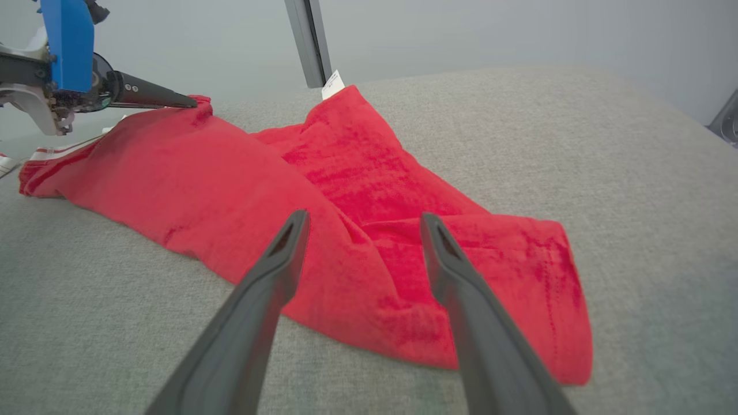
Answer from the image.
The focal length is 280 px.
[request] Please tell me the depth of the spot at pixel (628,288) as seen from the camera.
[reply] Approximately 143 mm.
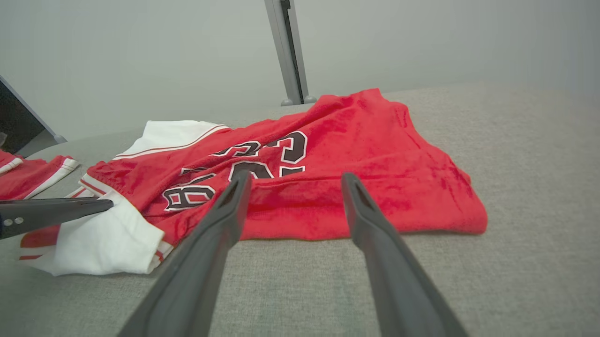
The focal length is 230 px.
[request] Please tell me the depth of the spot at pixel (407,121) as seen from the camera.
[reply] Approximately 270 mm.
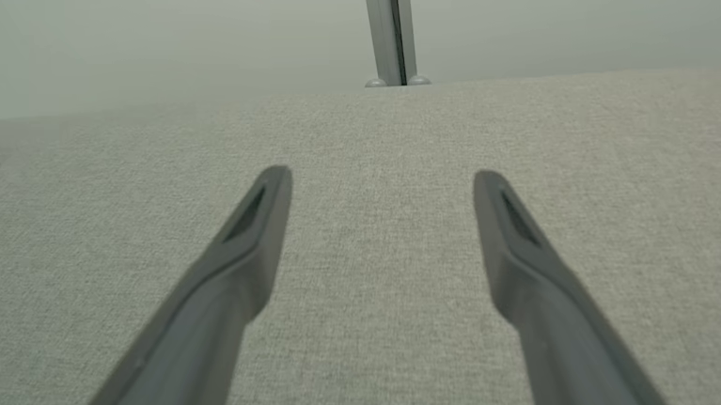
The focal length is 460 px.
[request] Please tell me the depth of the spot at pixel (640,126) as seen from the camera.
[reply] Approximately 303 mm.
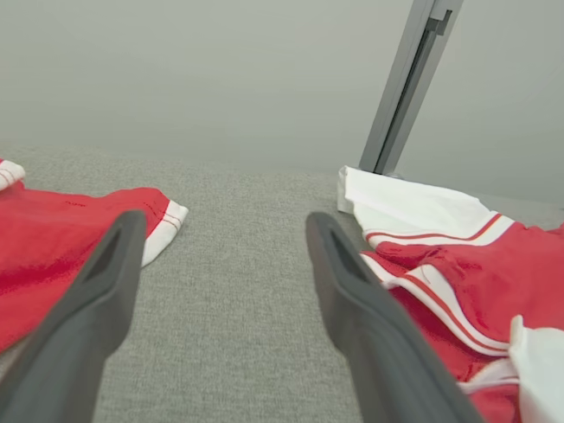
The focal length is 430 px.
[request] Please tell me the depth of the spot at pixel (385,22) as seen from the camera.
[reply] Approximately 609 mm.
